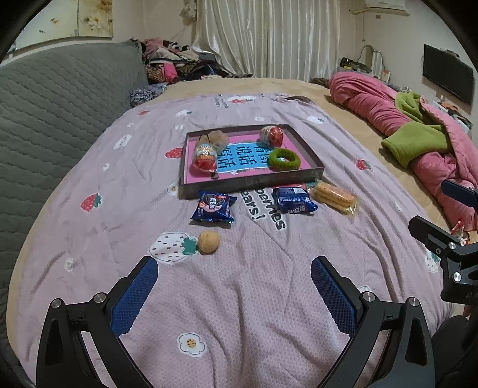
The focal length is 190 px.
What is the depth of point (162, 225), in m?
0.295
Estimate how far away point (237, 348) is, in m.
0.165
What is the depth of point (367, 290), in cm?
19.5
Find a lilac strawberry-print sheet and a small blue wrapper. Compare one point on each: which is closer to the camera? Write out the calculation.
Lilac strawberry-print sheet: at (239, 315), depth ~ 19.3 cm
Small blue wrapper: at (291, 200), depth ~ 30.1 cm
Depths: 19.3 < 30.1
Closer to the camera: lilac strawberry-print sheet
